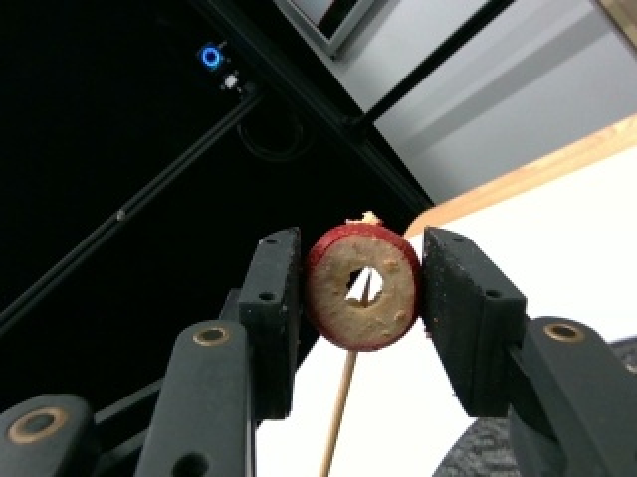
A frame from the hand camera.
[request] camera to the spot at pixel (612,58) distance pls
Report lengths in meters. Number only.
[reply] 1.210
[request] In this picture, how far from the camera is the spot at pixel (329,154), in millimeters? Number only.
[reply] 1524
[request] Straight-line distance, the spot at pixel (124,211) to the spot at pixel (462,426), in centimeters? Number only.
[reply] 110.6
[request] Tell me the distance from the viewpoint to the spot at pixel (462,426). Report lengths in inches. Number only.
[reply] 9.9
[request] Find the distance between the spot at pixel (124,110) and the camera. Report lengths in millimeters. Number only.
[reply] 1241
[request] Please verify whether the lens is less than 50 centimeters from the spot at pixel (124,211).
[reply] no
